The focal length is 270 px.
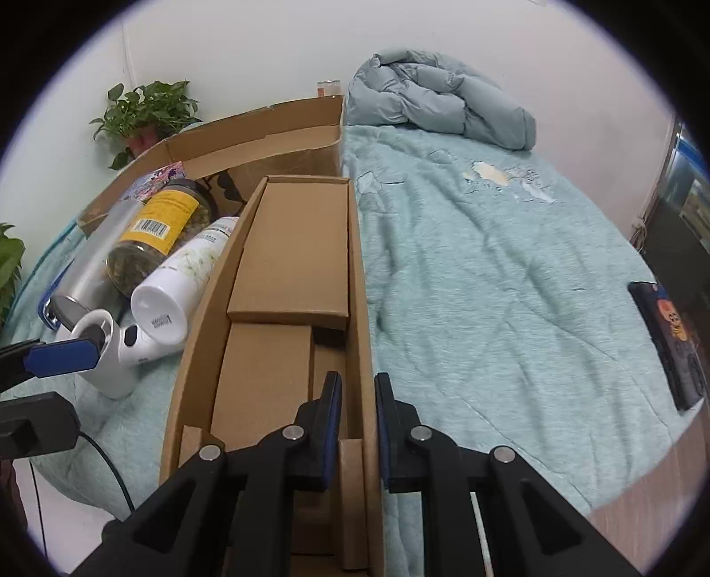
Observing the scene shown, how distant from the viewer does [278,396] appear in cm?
11.9

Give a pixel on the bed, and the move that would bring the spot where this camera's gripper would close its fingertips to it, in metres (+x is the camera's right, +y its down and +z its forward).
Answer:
(488, 275), offset (0.106, -0.064, 0.076)

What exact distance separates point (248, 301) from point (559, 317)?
0.727 feet

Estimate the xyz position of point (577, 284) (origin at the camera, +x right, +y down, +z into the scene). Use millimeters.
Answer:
(208, -25, 198)

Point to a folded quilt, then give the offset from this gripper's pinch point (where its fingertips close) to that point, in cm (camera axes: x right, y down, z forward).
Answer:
(439, 102), offset (15.3, -42.7, 26.2)

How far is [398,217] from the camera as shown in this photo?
24.0 centimetres

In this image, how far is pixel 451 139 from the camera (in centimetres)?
41.7

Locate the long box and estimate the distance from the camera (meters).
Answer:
[284,284], 0.149 meters

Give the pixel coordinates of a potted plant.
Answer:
(147, 111)

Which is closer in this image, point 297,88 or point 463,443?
point 463,443

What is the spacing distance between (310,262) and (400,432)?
112 mm

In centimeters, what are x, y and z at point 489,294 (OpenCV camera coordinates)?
(10.0, -1.2, 19.1)

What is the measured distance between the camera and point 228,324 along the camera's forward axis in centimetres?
13.7

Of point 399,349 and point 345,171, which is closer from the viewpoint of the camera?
point 399,349

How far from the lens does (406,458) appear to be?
0.231 ft

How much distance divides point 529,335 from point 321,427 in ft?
0.519

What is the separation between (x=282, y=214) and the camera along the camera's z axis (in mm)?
183

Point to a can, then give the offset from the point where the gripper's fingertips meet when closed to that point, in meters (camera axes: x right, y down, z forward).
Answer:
(329, 88), offset (-0.096, -0.757, 0.542)

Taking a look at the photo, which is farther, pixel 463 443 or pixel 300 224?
pixel 300 224

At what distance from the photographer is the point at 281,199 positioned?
0.631 feet

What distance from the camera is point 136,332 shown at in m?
0.146

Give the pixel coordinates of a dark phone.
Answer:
(670, 342)

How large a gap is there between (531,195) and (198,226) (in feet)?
1.314
